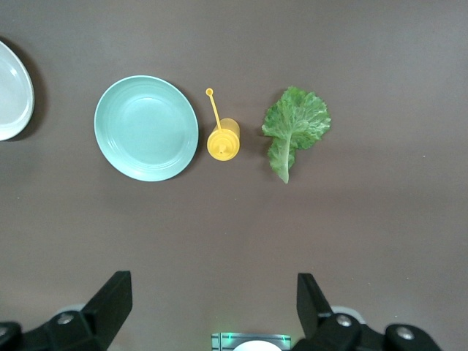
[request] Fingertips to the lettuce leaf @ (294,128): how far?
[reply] 40.5 centimeters.
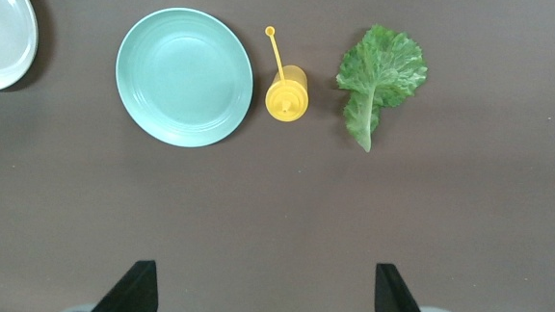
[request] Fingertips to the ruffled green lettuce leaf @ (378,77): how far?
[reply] 40.6 centimeters.
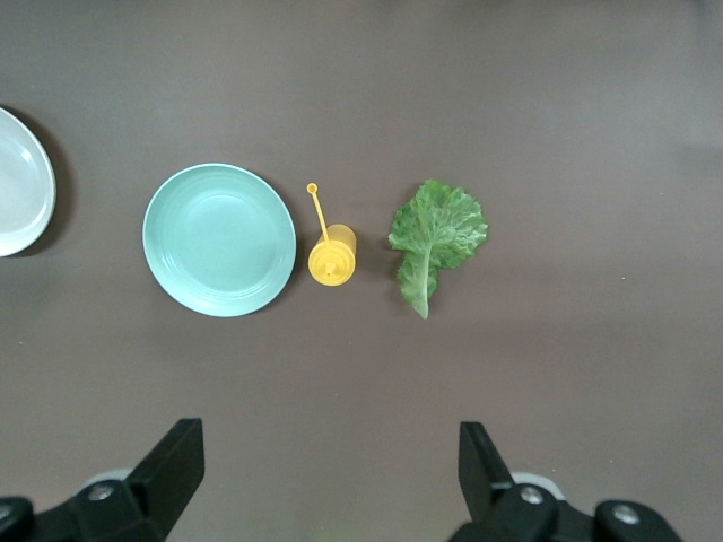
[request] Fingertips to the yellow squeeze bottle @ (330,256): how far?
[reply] 28.3 centimeters.
